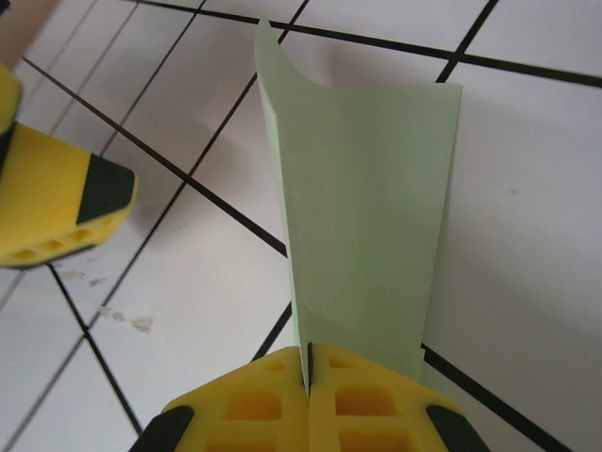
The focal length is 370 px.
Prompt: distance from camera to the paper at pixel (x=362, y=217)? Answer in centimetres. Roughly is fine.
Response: Looks like 14 centimetres.

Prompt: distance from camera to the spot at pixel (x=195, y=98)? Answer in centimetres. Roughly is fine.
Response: Looks like 23 centimetres.

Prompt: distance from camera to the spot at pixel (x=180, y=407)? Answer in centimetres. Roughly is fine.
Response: Looks like 6 centimetres.

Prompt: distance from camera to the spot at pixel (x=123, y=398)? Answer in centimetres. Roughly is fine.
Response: Looks like 17 centimetres.

